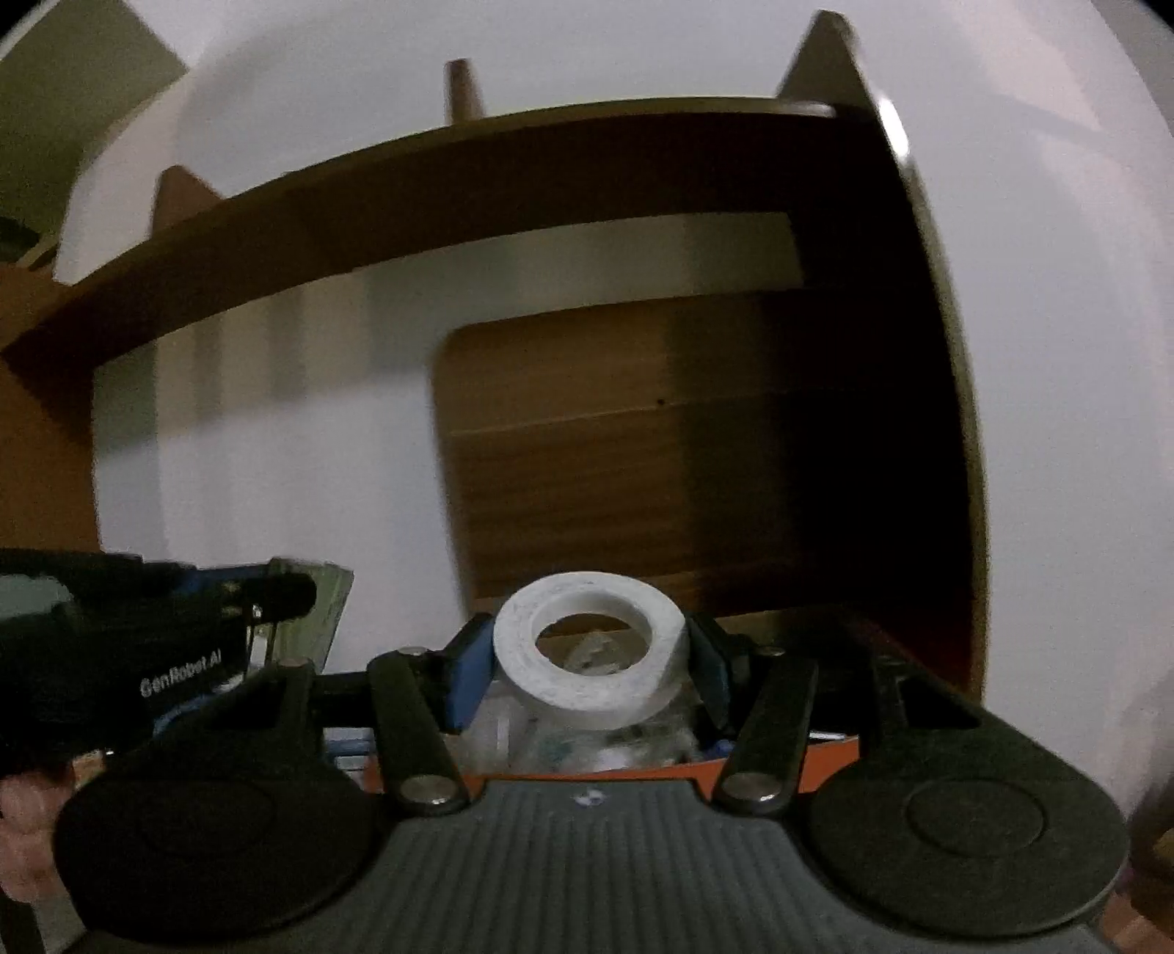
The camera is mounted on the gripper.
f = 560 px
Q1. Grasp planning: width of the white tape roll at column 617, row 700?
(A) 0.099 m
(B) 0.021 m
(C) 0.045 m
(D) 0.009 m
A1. C

